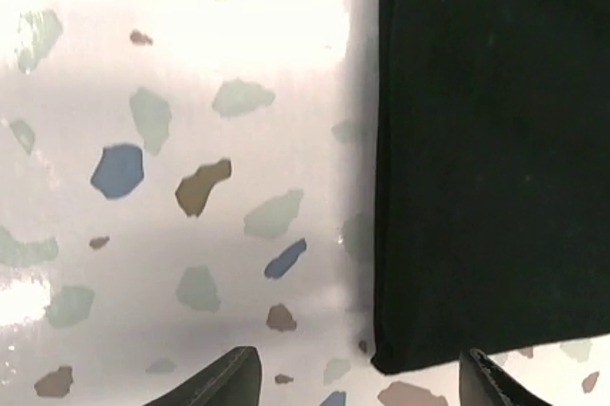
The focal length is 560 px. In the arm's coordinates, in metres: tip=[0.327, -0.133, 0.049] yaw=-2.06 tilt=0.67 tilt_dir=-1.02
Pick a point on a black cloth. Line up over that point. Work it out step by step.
Black cloth: at (605, 155)
Where the gripper would land: (316, 310)
Offset right in the picture ≈ 0.107 m
Offset up in the picture ≈ 0.048 m
Picture right, in the arm's axes = (cos(yaw), sin(yaw)) = (cos(-2.06), sin(-2.06)) = (-0.470, -0.883)
Picture up, in the arm's axes = (-sin(yaw), cos(yaw)) = (0.883, -0.470)
Move = offset right * picture right + offset up * picture up = 0.107 * (-0.470, -0.883) + 0.048 * (0.883, -0.470) = (-0.008, -0.117) m
New position = tip + move = (0.327, -0.133) + (-0.008, -0.117) = (0.319, -0.250) m
Distance to move = sqrt((-0.008)^2 + (-0.117)^2) = 0.117 m
Lined up to begin with (within 0.02 m)? 0.117 >= 0.02, so no
